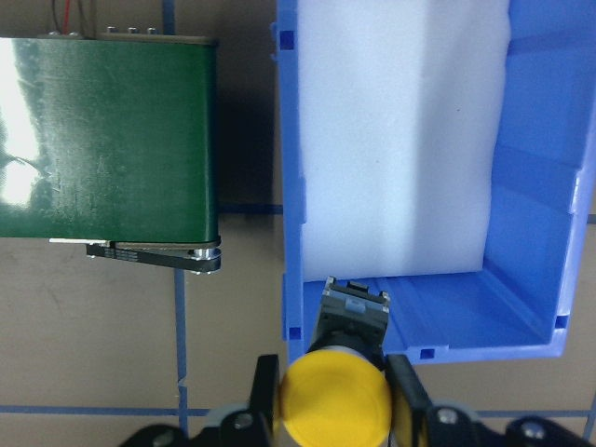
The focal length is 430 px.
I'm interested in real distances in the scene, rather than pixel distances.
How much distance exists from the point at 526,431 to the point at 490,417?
0.46m

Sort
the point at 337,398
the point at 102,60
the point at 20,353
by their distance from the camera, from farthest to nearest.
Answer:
the point at 20,353 > the point at 102,60 > the point at 337,398

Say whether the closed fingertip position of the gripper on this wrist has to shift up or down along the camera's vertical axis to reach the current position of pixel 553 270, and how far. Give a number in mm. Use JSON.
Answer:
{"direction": "up", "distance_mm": 24}

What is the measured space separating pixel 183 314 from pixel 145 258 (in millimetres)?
109

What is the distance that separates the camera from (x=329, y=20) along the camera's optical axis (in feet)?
1.11

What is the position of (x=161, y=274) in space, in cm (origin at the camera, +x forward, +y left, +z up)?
(43.3, 14.3, -5.4)

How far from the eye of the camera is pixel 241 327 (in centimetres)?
45.4

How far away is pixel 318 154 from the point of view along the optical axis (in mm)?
370

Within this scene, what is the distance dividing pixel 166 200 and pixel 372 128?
7.07 inches

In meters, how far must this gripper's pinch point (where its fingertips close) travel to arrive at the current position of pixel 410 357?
0.18

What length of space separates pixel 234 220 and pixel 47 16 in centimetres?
23.4

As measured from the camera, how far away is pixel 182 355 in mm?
462

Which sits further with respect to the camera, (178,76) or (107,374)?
(107,374)

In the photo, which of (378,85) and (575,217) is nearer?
(575,217)

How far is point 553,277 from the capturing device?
1.022ft

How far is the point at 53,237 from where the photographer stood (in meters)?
0.34

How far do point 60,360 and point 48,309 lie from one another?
0.06 metres

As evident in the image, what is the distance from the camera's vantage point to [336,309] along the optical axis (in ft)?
0.62

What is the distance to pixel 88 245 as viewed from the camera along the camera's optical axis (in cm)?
37.4

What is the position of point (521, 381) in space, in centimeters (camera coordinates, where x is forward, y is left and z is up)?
(48.4, -24.6, -18.1)

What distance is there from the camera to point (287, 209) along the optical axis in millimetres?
273

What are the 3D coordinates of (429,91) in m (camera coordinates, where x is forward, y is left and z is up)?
(0.359, -0.105, 0.108)

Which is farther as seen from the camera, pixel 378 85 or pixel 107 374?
pixel 107 374

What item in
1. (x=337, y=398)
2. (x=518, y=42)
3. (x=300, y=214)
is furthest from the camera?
(x=518, y=42)

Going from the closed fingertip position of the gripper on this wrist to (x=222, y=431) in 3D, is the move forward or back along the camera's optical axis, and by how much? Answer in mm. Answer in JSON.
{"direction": "back", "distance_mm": 52}

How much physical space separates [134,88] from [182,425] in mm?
373

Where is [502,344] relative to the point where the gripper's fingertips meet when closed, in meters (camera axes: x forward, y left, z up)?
(0.163, -0.139, -0.033)
